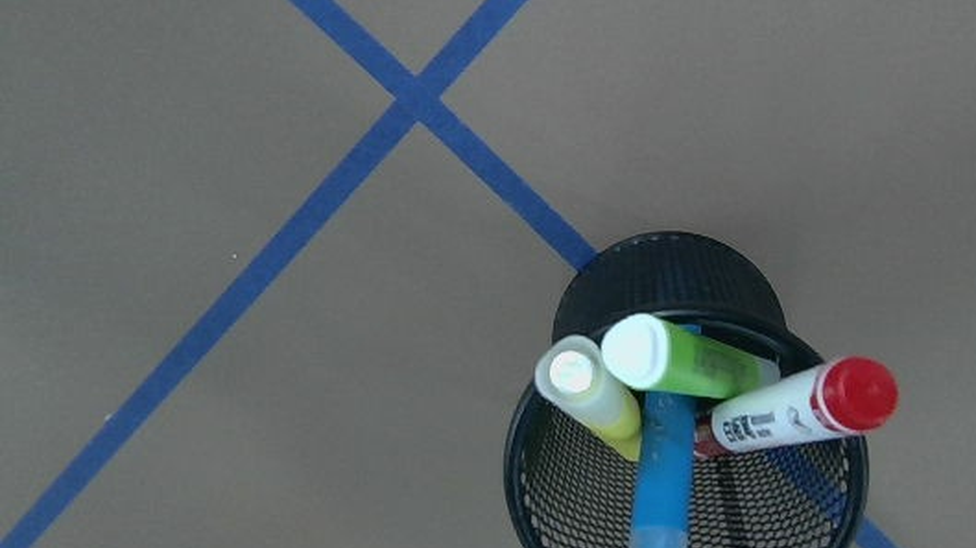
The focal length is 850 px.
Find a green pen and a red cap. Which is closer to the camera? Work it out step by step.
Green pen: at (650, 351), depth ~ 17.0 cm
Red cap: at (858, 392), depth ~ 14.9 cm
Comparison: 14.9 < 17.0
Closer: red cap
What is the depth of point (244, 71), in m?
0.285
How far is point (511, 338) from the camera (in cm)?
30.4
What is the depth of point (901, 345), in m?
0.297
